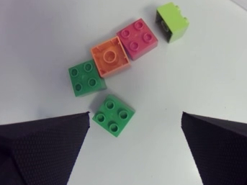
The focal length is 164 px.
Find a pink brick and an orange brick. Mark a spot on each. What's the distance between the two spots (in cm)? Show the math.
Pink brick: at (137, 39), depth ~ 16.3 cm
Orange brick: at (109, 58), depth ~ 16.4 cm
Gap across the image ~ 3.4 cm
Depth gap = 16.4 - 16.3 = 0.1 cm
Distance = sqrt(gap across the image**2 + depth gap**2) = sqrt(3.4**2 + 0.1**2) = 3.4 cm
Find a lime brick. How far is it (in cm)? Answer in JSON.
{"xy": [172, 22], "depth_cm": 15.1}
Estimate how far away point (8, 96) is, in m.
0.184
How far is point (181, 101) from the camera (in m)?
0.172
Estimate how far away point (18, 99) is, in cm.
18.2
